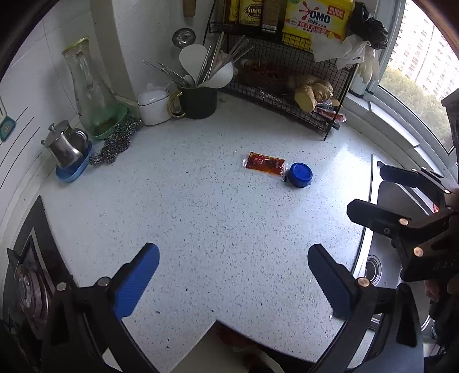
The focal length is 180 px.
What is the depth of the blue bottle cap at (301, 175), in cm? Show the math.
Physical size ~ 4.5 cm
Endpoints: (289, 168), (311, 182)
Size in pixels = sqrt((311 - 289)**2 + (182 - 168)**2) = 26 px
Depth = focal length * physical size / size in pixels = 180 * 4.5 / 26 = 31.2 cm
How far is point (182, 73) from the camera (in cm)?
37.0
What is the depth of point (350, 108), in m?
0.375
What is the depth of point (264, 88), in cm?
37.1
